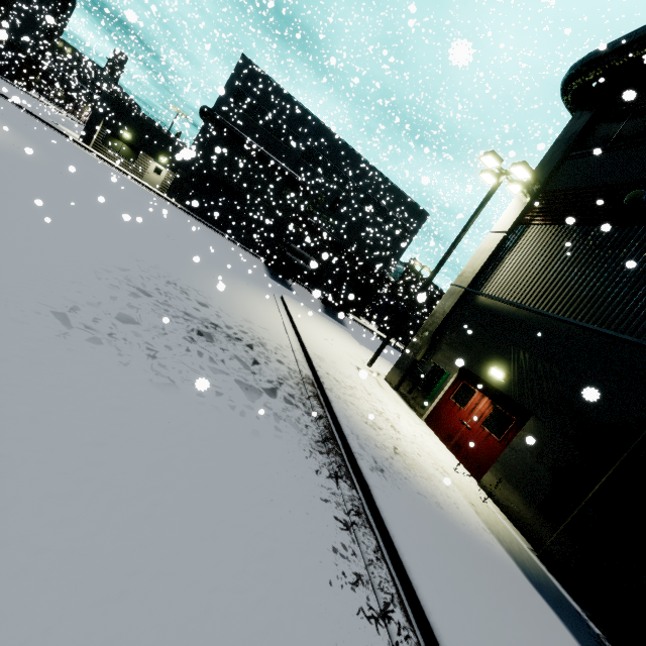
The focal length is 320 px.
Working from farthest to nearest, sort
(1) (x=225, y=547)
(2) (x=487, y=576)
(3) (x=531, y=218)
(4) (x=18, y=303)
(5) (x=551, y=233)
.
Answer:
1. (3) (x=531, y=218)
2. (5) (x=551, y=233)
3. (2) (x=487, y=576)
4. (4) (x=18, y=303)
5. (1) (x=225, y=547)

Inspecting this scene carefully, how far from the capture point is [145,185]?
29.4m

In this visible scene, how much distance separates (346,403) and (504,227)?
31.5 ft

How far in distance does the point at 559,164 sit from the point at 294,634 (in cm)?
1526

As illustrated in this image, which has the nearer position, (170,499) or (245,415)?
(170,499)

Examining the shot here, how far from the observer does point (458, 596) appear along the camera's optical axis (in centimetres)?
398

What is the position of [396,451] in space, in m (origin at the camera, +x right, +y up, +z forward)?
(1.61, -2.83, 7.10)

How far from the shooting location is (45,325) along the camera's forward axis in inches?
171

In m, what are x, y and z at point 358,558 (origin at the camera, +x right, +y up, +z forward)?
(0.44, -2.86, 3.92)

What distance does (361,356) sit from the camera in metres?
15.8

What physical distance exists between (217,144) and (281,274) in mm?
13937

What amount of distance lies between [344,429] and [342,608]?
3.33m

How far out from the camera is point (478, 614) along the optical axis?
3904mm

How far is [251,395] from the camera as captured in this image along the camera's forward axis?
6.05m

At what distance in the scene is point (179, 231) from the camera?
60.6 feet

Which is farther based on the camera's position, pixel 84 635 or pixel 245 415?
pixel 245 415

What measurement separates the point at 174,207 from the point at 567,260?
98.3ft

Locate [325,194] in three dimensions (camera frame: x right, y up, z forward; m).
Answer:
(0.28, 14.07, 35.31)

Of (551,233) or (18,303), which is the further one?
(551,233)

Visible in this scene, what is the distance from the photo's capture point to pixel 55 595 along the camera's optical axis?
6.74 feet

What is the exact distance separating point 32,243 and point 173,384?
4.40 metres

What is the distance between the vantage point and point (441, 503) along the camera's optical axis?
6.14 metres

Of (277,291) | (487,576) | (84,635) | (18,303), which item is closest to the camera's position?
(84,635)
